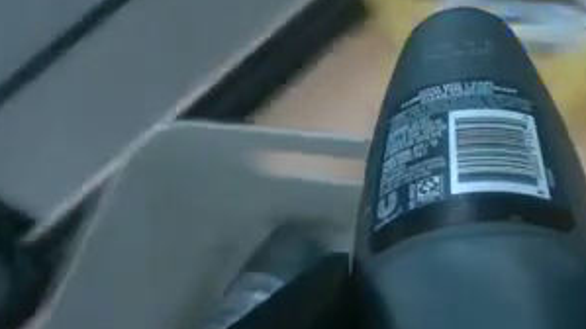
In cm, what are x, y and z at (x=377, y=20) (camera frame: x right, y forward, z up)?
(4.7, 34.9, 8.0)

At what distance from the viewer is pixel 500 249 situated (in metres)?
0.086

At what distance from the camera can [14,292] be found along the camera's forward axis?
1.026 ft

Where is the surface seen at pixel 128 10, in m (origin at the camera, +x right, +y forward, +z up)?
(-0.441, 1.892, 0.428)

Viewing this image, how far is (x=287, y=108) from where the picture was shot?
0.344 metres

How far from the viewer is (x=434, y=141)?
10.3 cm

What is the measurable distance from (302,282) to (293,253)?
17.0 centimetres

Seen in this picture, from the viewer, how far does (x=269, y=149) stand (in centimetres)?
24.3

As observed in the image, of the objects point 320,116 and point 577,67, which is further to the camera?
point 320,116

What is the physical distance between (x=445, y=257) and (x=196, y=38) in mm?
1696

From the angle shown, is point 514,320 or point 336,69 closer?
point 514,320

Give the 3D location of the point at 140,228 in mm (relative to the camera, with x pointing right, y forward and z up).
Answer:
(-55, 256, -24)

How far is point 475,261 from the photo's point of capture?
8.5 centimetres

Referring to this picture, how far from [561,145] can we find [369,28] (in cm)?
25.6

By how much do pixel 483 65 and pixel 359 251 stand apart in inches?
1.70

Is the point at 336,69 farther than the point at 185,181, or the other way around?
the point at 336,69

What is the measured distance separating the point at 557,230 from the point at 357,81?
25.2 centimetres

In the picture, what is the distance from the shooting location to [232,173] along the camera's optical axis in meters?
0.262

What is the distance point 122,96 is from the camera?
172.7 cm

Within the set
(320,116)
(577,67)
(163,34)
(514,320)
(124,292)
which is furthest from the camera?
(163,34)

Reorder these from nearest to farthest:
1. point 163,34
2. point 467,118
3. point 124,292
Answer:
point 467,118, point 124,292, point 163,34

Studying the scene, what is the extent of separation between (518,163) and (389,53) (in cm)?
24.8

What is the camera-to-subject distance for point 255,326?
0.079 m
